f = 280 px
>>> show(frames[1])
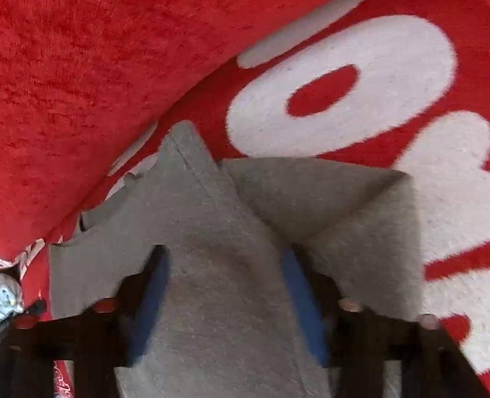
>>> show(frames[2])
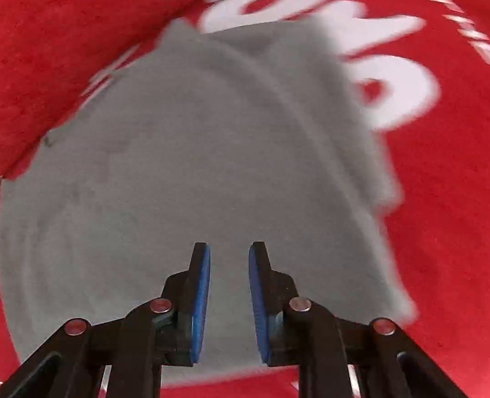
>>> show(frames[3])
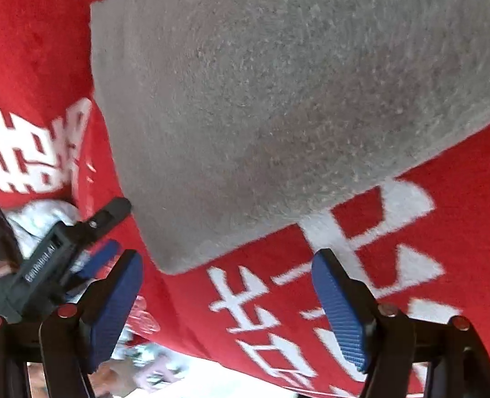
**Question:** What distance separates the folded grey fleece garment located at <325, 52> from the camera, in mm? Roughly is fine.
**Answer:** 86

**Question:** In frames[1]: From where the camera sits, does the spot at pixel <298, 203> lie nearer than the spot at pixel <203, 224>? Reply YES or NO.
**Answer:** YES

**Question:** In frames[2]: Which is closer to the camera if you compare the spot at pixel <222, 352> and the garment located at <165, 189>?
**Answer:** spot at pixel <222, 352>

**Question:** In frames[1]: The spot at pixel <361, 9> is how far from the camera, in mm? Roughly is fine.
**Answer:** 131

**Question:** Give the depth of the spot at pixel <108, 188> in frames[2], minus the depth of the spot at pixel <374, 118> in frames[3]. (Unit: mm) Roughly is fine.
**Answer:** 143

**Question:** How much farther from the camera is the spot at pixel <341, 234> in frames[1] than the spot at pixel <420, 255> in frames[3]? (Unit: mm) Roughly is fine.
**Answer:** 27

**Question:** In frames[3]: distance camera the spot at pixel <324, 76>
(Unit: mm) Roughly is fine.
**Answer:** 90

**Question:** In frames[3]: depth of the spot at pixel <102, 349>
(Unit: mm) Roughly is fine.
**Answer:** 70

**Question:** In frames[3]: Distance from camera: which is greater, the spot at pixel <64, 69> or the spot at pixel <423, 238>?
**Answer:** spot at pixel <64, 69>

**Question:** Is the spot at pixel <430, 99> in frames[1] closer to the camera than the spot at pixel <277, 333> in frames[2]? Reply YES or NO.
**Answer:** NO

